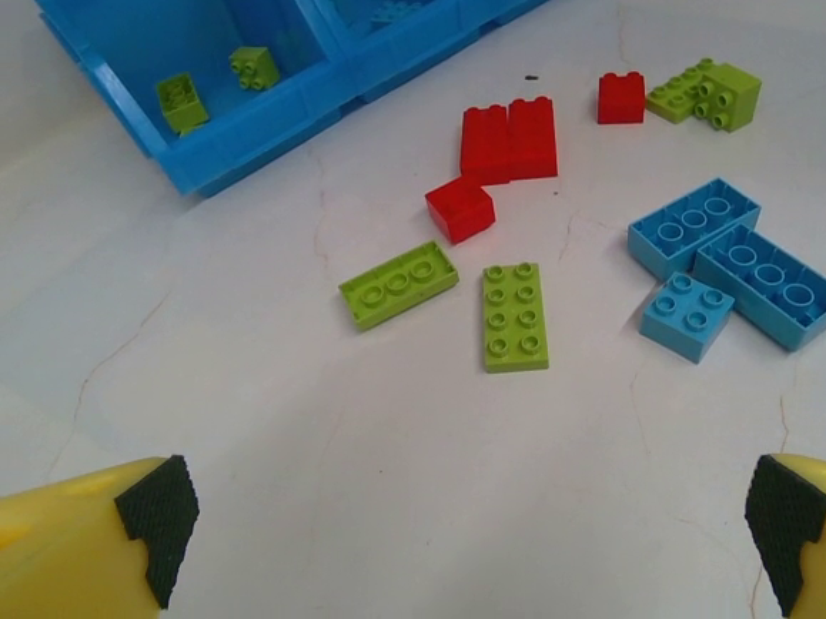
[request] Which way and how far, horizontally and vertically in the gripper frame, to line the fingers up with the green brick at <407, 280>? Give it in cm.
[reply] left 3 cm, then down 7 cm
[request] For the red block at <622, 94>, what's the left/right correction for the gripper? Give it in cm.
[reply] right 11 cm
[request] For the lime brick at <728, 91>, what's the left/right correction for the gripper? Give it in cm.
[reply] right 17 cm
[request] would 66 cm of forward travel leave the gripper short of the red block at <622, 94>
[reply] no
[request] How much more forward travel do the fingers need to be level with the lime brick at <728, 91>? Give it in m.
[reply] 0.30 m
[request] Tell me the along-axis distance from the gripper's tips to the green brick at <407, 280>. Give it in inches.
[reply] 9 in
